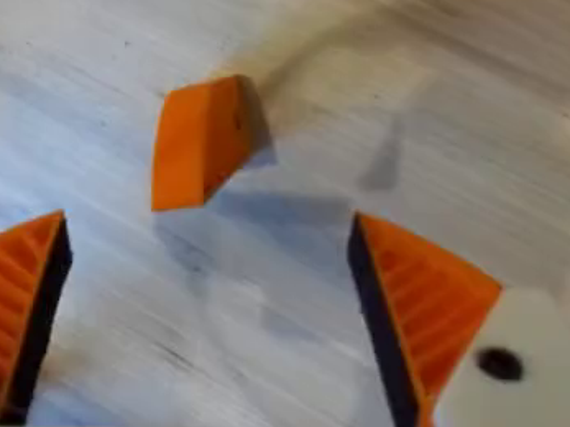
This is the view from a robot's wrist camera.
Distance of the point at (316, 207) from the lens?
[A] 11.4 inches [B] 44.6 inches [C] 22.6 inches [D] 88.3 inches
[A] 11.4 inches
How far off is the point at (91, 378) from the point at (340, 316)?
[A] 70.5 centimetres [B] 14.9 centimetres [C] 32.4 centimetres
[B] 14.9 centimetres
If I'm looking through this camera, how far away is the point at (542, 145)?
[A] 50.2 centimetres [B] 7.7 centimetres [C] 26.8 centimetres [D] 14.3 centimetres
[C] 26.8 centimetres
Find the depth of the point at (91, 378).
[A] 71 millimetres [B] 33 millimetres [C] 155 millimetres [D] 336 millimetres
[D] 336 millimetres
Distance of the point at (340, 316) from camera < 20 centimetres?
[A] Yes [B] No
[B] No
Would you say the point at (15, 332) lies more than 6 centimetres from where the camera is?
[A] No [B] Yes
[B] Yes
